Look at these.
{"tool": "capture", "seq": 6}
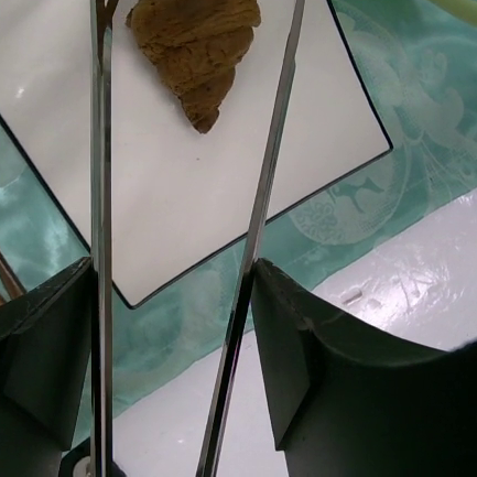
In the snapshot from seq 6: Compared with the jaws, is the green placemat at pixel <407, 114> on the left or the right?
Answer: Right.
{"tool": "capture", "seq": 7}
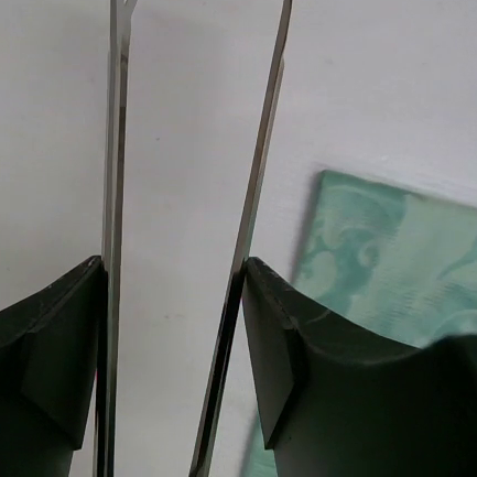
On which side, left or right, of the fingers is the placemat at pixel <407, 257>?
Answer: Right.
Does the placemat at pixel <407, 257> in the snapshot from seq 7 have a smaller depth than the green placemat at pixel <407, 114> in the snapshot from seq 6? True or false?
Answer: True.
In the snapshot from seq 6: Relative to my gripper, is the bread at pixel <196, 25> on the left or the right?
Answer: Right.
